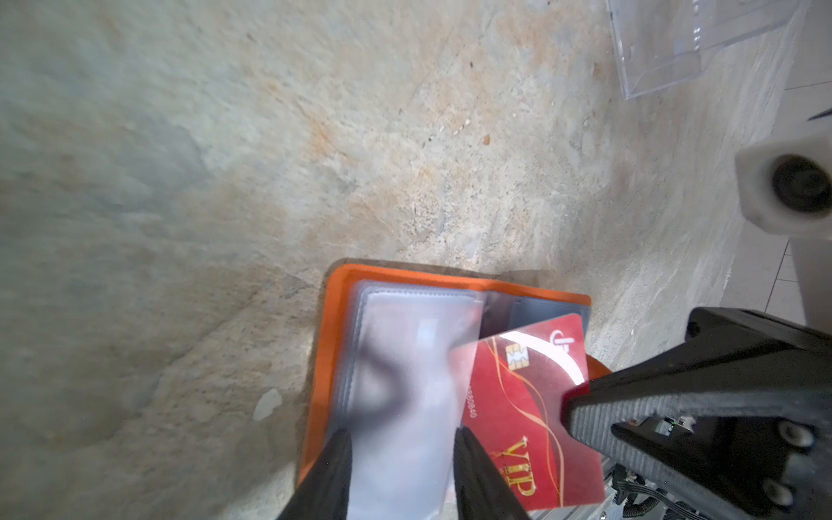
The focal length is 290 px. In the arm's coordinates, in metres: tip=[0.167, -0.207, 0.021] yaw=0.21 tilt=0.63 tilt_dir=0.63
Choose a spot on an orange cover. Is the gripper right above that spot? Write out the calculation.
Orange cover: pixel (351, 273)
Where the gripper would land: (384, 428)
Gap right in the image ≈ -0.008 m
Gap up in the image ≈ 0.051 m
Image right, in the arm's axes = (cos(yaw), sin(yaw)) = (cos(0.21), sin(0.21)) = (0.978, 0.208)
Image up, in the arm's axes = (-sin(yaw), cos(yaw)) = (-0.208, 0.978)
Move = gap right × image right + gap up × image up = -0.008 × (0.978, 0.208) + 0.051 × (-0.208, 0.978) = (-0.018, 0.048) m
Goal = tip + move = (0.167, -0.207) + (-0.018, 0.048) = (0.149, -0.159) m
Distance to move = √((-0.018)² + 0.048²) = 0.051 m
Lined up (within 0.02 m)? 0.051 ≥ 0.02, so no
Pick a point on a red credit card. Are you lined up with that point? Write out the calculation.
Red credit card: pixel (530, 362)
Where the gripper would land: (384, 428)
Gap right in the image ≈ 0.057 m
Gap up in the image ≈ 0.013 m
Image right, in the arm's axes = (cos(yaw), sin(yaw)) = (cos(0.21), sin(0.21)) = (0.978, 0.208)
Image up, in the arm's axes = (-sin(yaw), cos(yaw)) = (-0.208, 0.978)
Move = gap right × image right + gap up × image up = 0.057 × (0.978, 0.208) + 0.013 × (-0.208, 0.978) = (0.053, 0.025) m
Goal = tip + move = (0.167, -0.207) + (0.053, 0.025) = (0.220, -0.182) m
Distance to move = √(0.053² + 0.025²) = 0.059 m
Lined up (within 0.02 m)? 0.059 ≥ 0.02, so no
